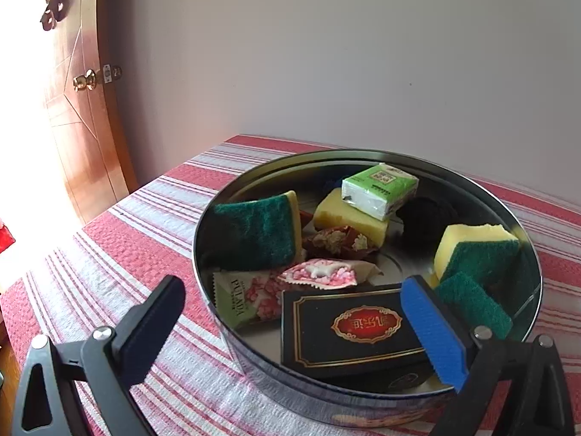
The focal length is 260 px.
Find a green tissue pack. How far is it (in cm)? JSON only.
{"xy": [378, 190], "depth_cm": 21.1}
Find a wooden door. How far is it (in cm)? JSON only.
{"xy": [81, 81], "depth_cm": 47.7}
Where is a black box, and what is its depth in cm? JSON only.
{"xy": [353, 332], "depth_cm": 11.2}
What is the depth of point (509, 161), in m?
0.340
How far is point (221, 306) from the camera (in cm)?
16.6
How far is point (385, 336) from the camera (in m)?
0.108
